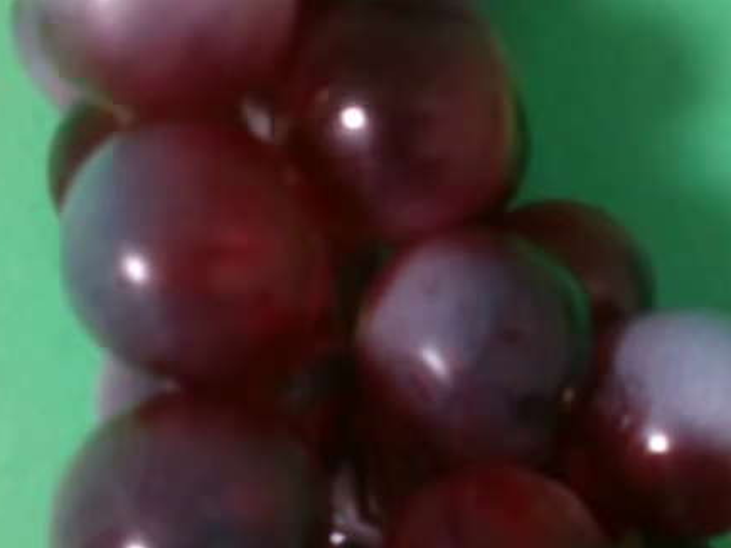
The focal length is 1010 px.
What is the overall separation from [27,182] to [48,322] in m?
0.017

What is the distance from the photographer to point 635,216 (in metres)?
0.117

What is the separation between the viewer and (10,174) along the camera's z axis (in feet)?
0.397

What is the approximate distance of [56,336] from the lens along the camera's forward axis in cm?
12.2

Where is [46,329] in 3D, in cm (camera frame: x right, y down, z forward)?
(-3.8, 0.7, 12.2)

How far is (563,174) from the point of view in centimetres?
11.8

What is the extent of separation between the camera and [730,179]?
115 mm

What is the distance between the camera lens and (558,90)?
0.117 metres

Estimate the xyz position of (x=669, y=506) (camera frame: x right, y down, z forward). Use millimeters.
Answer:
(25, 19, 85)

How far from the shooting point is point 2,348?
0.400ft

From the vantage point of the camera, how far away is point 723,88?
0.114m

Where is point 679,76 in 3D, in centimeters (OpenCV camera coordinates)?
(3.5, -2.2, 11.4)

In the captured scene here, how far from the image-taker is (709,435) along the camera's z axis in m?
0.083
